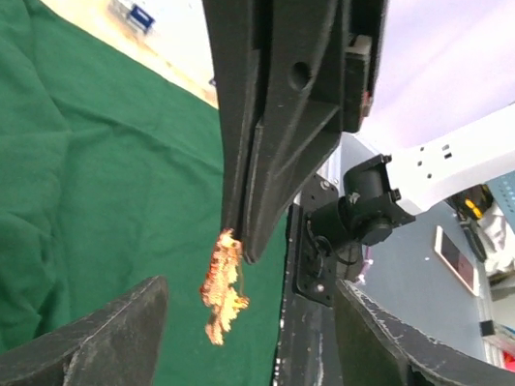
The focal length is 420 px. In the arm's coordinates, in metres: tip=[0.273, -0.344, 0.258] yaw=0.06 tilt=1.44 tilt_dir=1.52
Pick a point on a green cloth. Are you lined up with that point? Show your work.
Green cloth: at (38, 155)
Going straight down, the gripper lands at: (225, 299)
Gap right in the image ~ -0.070 m
Gap up in the image ~ 0.132 m
Image right, in the arm's axes = (cos(yaw), sin(yaw)) = (cos(0.06), sin(0.06)) = (0.998, 0.060)
Image up, in the arm's axes = (-sin(yaw), cos(yaw)) = (-0.060, 0.998)
Move = gap right * image right + gap up * image up = -0.070 * (0.998, 0.060) + 0.132 * (-0.060, 0.998) = (-0.078, 0.128) m
Target = tip + move = (0.273, -0.344) + (-0.078, 0.128) = (0.195, -0.216) m
Distance to move = sqrt((-0.078)**2 + 0.128**2) = 0.150 m
Lined up (within 0.02 m)? 0.150 >= 0.02, so no
